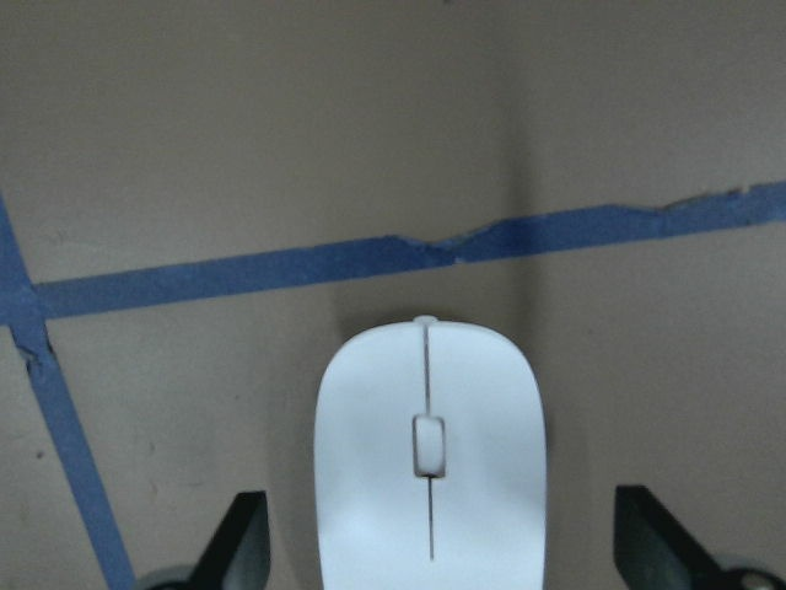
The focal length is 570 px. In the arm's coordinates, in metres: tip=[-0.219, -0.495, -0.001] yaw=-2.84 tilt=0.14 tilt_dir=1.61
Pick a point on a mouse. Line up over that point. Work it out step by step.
Mouse: pixel (430, 429)
Spot straight below the gripper: (437, 500)
Error right in the picture ≈ -0.002 m
Error up in the picture ≈ 0.031 m
Picture right, in the arm's axes = (cos(yaw), sin(yaw)) = (cos(-2.84), sin(-2.84)) = (-0.955, -0.297)
Picture up, in the arm's axes = (-sin(yaw), cos(yaw)) = (0.297, -0.955)
Move = error right · picture right + error up · picture up = -0.002 · (-0.955, -0.297) + 0.031 · (0.297, -0.955) = (0.011, -0.029) m
New position = tip + move = (-0.219, -0.495) + (0.011, -0.029) = (-0.208, -0.524) m
Distance to move = √(0.011² + (-0.029)²) = 0.031 m
Lined up before moving (within 0.02 m)? 0.031 ≥ 0.02, so no
